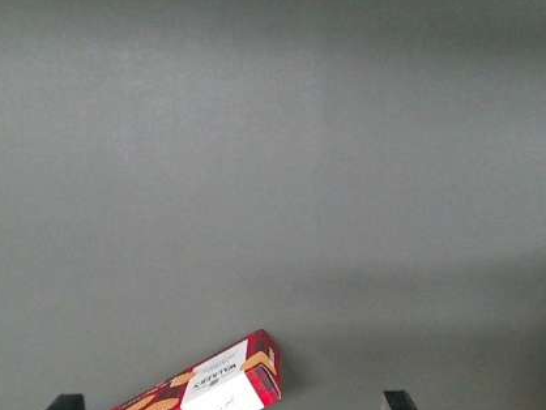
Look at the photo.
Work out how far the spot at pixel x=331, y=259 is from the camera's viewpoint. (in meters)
About 0.557 m from the camera.
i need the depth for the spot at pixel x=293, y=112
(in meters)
Somewhere near 0.540 m.
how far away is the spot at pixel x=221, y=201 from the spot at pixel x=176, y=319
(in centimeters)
They're about 14.3 cm apart.
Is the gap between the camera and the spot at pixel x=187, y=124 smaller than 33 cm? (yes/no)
No
